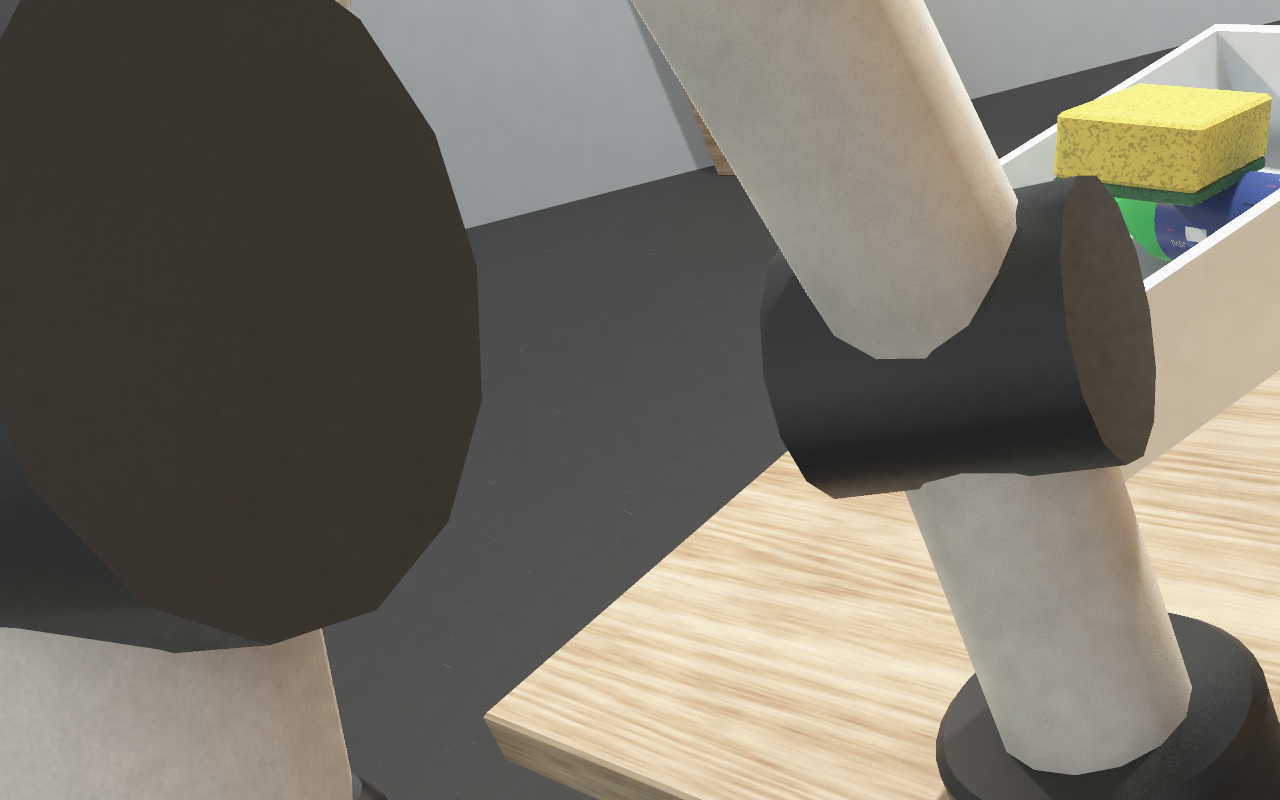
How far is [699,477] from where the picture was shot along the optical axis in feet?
8.417

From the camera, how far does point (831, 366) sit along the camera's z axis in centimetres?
51.1

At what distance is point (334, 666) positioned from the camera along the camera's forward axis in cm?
250.3

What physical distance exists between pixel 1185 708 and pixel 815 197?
23.3 centimetres

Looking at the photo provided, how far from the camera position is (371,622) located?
2576 mm

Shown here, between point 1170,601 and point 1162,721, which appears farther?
point 1170,601

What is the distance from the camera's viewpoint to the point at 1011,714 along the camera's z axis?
0.570m

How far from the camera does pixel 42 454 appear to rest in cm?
17.9

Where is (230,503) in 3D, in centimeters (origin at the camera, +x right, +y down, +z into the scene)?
(-4.7, 1.2, 20.0)

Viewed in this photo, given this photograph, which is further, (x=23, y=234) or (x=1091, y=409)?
(x=1091, y=409)

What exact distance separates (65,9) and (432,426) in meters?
0.073

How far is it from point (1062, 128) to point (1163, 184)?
5.5 centimetres

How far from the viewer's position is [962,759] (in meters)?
0.597

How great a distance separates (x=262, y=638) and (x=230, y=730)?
2.0 centimetres

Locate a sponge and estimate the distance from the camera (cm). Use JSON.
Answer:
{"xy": [1165, 141], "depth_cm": 80.5}

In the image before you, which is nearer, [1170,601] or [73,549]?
[73,549]

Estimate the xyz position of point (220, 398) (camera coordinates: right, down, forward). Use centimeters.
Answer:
(-4.8, 0.0, 20.1)

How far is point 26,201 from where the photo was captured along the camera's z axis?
181mm
